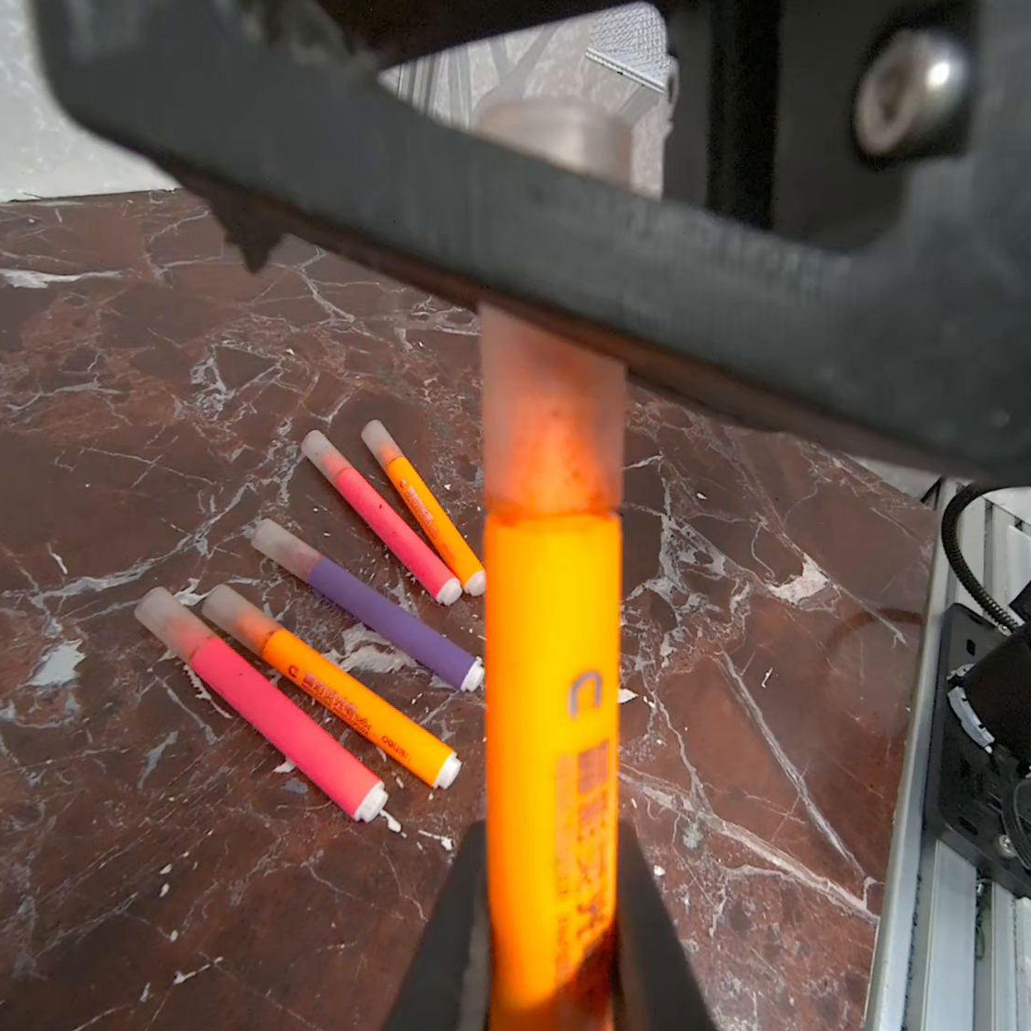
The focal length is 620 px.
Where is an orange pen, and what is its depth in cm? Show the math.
Position in the image: (419, 750)
Endpoints: (206, 596), (455, 777)
Apparent span = sqrt((455 - 206)**2 + (777 - 596)**2) = 308 px
Real span ~ 13.5 cm
Depth = focal length * real span / apparent span = 620 * 13.5 / 308 = 27.2 cm
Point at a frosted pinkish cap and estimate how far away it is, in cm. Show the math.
Position in the image: (173, 624)
Endpoints: (144, 597), (199, 649)
Apparent span = sqrt((199 - 144)**2 + (649 - 597)**2) = 76 px
Real span ~ 3.4 cm
Depth = focal length * real span / apparent span = 620 * 3.4 / 76 = 27.7 cm
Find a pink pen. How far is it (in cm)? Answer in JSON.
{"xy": [413, 550], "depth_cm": 33.5}
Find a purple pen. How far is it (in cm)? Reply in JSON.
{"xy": [401, 628], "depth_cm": 30.1}
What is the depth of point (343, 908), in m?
0.224
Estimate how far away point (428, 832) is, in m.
0.252
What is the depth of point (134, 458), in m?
0.335
